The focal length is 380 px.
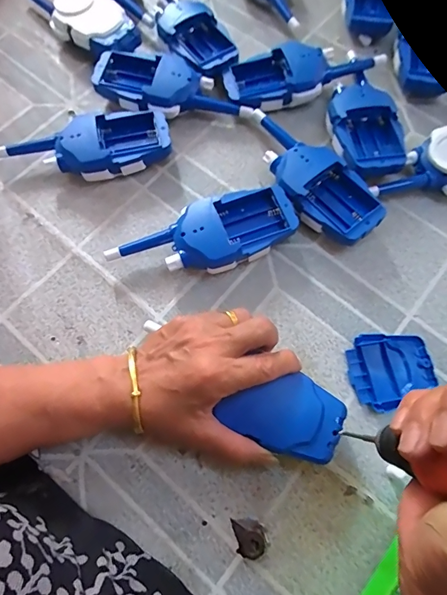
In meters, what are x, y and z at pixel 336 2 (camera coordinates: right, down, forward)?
(0.128, -0.335, 0.429)

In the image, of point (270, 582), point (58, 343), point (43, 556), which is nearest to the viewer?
point (43, 556)

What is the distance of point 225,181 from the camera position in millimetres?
373

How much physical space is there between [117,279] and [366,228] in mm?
224

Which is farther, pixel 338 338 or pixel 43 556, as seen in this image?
pixel 338 338

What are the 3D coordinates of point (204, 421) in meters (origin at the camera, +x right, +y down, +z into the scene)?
(-0.013, 0.086, 0.260)

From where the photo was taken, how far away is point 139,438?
29.4 cm

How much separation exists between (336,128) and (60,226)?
279 millimetres

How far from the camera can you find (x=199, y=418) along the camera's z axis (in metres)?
0.258

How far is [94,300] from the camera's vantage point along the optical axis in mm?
336

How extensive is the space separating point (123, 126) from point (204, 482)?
0.331 meters

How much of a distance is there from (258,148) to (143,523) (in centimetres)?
35.0

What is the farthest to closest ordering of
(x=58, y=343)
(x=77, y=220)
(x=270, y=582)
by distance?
1. (x=77, y=220)
2. (x=58, y=343)
3. (x=270, y=582)

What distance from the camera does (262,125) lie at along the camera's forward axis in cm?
37.5

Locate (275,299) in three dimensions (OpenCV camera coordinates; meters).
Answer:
(0.046, 0.002, 0.335)

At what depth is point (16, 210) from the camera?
0.361 metres

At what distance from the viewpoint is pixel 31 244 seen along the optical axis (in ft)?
1.147

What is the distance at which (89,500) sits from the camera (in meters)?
0.282

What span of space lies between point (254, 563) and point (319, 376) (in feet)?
0.470

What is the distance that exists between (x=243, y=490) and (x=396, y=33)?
46.9 cm

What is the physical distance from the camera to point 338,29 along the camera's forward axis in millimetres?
423

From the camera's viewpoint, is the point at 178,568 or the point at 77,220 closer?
the point at 178,568
